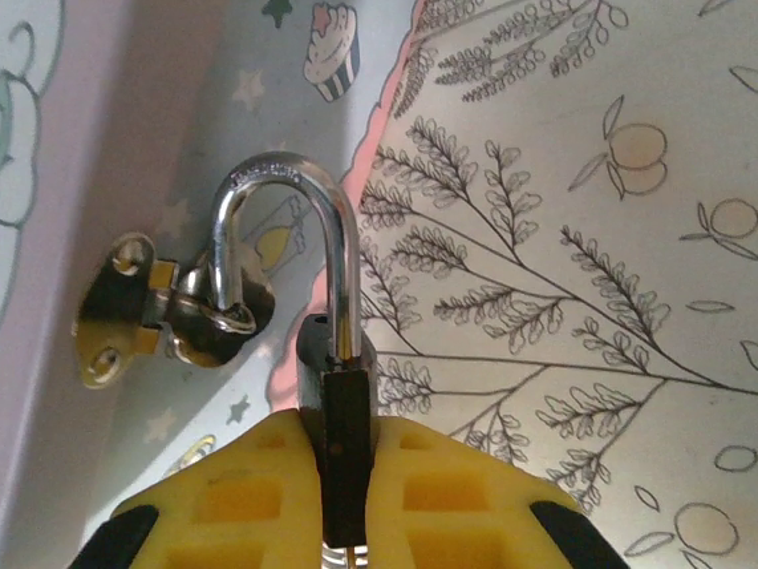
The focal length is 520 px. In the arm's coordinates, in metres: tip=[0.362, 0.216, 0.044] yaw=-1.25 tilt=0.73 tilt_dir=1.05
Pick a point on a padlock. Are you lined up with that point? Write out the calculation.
Padlock: at (336, 376)
Spot straight below the gripper: (407, 414)
Error right in the image ≈ 0.008 m, ignoring height (the point only appears left of the landing spot because of the viewpoint)
Error up in the image ≈ 0.015 m
Image right, in the arm's axes = (cos(yaw), sin(yaw)) = (cos(-1.25), sin(-1.25)) = (0.315, -0.949)
Image up, in the arm's axes = (-sin(yaw), cos(yaw)) = (0.949, 0.315)
Move = error right · image right + error up · image up = 0.008 · (0.315, -0.949) + 0.015 · (0.949, 0.315) = (0.017, -0.003) m
Goal = tip + move = (0.362, 0.216) + (0.017, -0.003) = (0.379, 0.213) m
Length of the move = √(0.017² + (-0.003)²) = 0.017 m
Lined up (within 0.02 m)? 0.017 < 0.02, so yes
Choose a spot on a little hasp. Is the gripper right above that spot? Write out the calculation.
Little hasp: at (141, 315)
Spot straight below the gripper: (407, 414)
Error right in the image ≈ -0.016 m
Error up in the image ≈ 0.025 m
Image right, in the arm's axes = (cos(yaw), sin(yaw)) = (cos(-1.25), sin(-1.25)) = (0.315, -0.949)
Image up, in the arm's axes = (-sin(yaw), cos(yaw)) = (0.949, 0.315)
Move = error right · image right + error up · image up = -0.016 · (0.315, -0.949) + 0.025 · (0.949, 0.315) = (0.019, 0.023) m
Goal = tip + move = (0.362, 0.216) + (0.019, 0.023) = (0.381, 0.239) m
Length of the move = √(0.019² + 0.023²) = 0.030 m
Lined up (within 0.02 m)? 0.030 ≥ 0.02, so no
